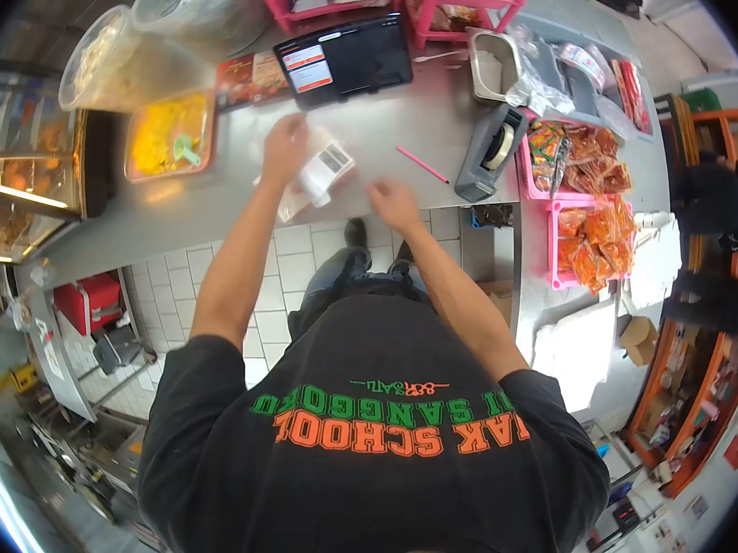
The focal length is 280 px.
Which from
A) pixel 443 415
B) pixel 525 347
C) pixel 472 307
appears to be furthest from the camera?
pixel 525 347

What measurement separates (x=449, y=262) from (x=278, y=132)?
345mm

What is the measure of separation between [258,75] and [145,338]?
1.615 meters

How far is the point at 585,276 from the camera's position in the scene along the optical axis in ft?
1.678

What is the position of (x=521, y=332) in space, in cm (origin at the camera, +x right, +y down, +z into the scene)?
(37.4, 13.6, 61.2)

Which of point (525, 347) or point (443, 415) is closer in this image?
point (443, 415)

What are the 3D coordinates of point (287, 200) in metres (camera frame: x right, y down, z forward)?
(-0.148, -0.139, 0.488)

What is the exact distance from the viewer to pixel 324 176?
1.516ft

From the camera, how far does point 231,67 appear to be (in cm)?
46.3

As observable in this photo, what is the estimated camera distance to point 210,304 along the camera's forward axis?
11.85 inches

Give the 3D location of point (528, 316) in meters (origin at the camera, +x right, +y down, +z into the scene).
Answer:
(0.386, 0.096, 0.604)

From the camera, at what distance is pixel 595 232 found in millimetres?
486

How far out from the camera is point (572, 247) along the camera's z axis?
1.757 feet

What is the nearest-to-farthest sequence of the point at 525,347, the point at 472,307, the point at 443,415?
the point at 443,415 → the point at 472,307 → the point at 525,347

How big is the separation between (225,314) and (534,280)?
0.627 meters

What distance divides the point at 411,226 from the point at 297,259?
40.94 inches

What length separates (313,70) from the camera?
1.404 ft

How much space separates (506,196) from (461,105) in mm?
233

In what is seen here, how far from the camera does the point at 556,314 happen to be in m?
0.593

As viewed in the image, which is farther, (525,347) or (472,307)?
(525,347)

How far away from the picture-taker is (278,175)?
401 mm

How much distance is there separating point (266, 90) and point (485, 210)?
0.951 m
